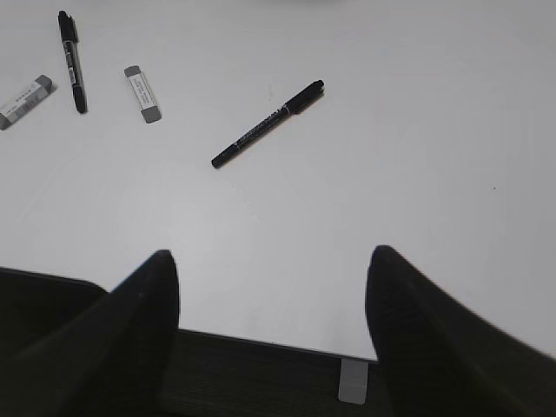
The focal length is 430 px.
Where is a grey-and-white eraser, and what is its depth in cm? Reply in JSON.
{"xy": [142, 89], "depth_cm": 40.8}
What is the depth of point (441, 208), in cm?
36.3
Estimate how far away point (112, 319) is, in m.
0.083
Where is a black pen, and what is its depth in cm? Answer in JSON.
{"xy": [296, 104], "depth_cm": 40.4}
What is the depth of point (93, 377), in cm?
6.7
